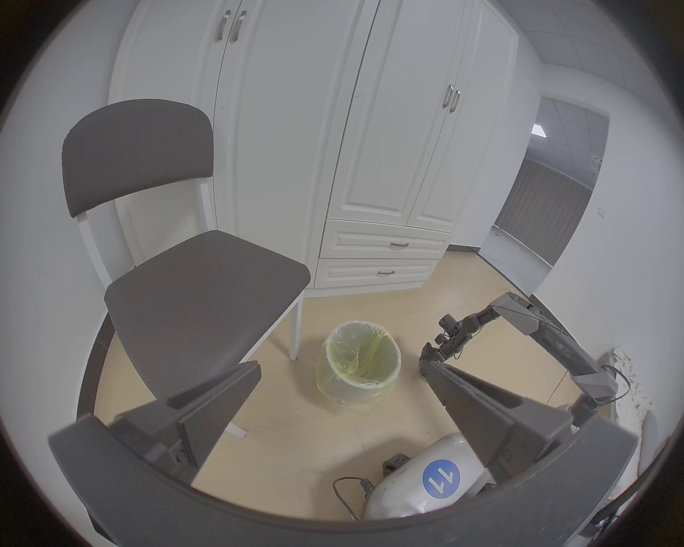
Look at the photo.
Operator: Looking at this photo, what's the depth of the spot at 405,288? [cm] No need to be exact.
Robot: 119cm
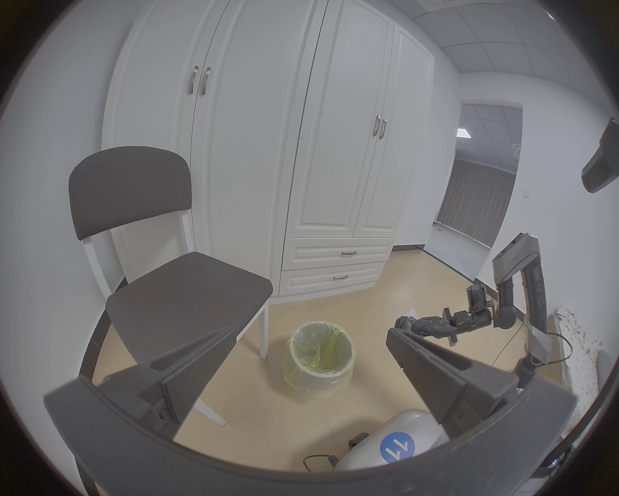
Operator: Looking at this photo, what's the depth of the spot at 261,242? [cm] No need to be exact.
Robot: 75cm
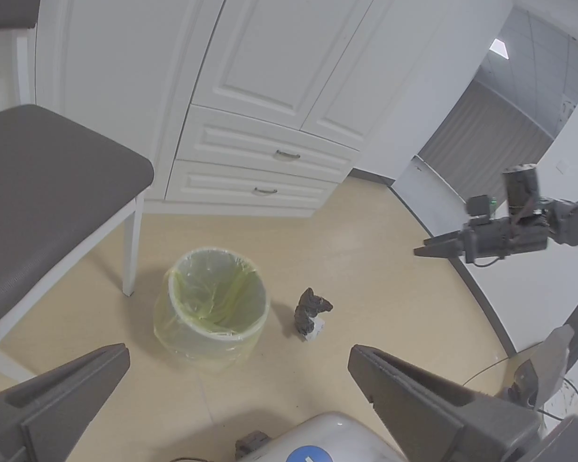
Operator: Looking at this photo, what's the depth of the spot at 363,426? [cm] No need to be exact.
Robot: 45cm
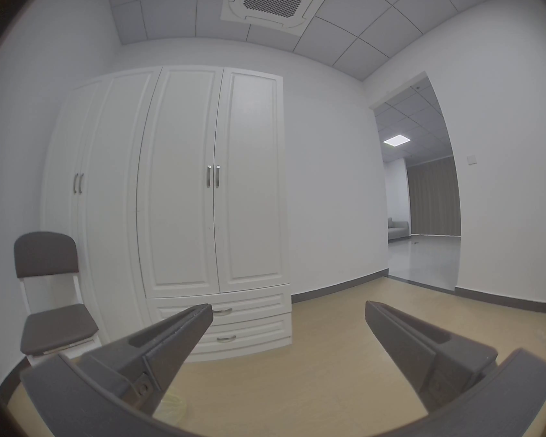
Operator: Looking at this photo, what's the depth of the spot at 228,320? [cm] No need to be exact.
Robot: 82cm
